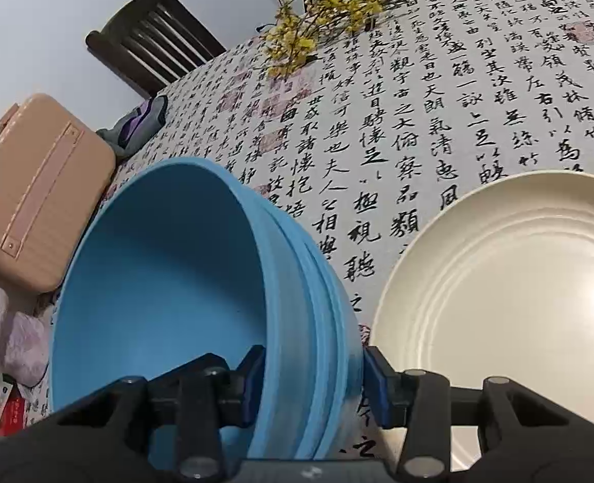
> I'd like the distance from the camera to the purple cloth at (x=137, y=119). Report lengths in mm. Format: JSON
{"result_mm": 748}
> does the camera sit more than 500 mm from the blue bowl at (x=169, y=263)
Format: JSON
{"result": false}
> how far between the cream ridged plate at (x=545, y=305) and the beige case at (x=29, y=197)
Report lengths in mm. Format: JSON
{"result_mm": 699}
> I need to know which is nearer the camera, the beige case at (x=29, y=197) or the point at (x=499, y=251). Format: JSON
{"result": "point at (x=499, y=251)"}
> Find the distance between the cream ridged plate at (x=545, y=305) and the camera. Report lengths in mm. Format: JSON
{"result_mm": 187}
